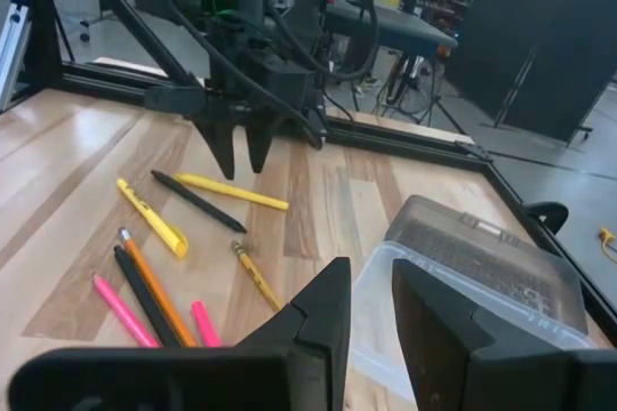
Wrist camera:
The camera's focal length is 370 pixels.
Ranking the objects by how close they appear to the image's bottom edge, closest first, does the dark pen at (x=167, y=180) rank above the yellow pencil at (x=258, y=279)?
No.
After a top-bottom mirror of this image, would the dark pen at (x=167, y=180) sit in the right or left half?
Left.
